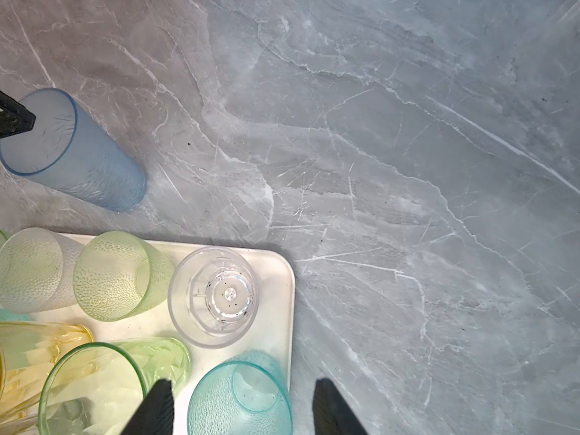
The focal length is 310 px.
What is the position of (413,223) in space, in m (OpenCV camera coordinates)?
(0.138, 0.006, 0.379)

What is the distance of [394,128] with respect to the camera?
406 millimetres

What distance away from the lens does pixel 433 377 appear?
0.34 metres

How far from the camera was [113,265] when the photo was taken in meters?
0.26

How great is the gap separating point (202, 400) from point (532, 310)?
0.34 metres

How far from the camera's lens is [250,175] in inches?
15.41

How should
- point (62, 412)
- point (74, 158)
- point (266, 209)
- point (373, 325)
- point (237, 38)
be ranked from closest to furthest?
1. point (62, 412)
2. point (74, 158)
3. point (373, 325)
4. point (266, 209)
5. point (237, 38)

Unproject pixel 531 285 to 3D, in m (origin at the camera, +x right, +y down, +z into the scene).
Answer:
(0.251, 0.067, 0.364)

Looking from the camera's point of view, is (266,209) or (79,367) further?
(266,209)

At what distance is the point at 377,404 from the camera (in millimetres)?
336

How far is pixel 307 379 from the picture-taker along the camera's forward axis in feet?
1.11

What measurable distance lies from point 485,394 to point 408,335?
0.278 feet

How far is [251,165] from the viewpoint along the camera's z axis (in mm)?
394

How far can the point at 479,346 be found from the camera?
1.148 feet

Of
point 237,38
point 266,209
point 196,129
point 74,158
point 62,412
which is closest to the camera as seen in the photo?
point 62,412

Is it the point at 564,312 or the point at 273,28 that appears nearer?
the point at 564,312

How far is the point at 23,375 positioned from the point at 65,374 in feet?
0.16

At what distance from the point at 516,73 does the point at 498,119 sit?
0.212 feet

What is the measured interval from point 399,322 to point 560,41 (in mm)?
382

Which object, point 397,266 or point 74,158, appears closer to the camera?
point 74,158

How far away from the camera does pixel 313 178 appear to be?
1.282ft

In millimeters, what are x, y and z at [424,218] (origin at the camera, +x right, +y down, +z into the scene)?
(151, 1, 380)

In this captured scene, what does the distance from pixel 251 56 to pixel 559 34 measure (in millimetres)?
385
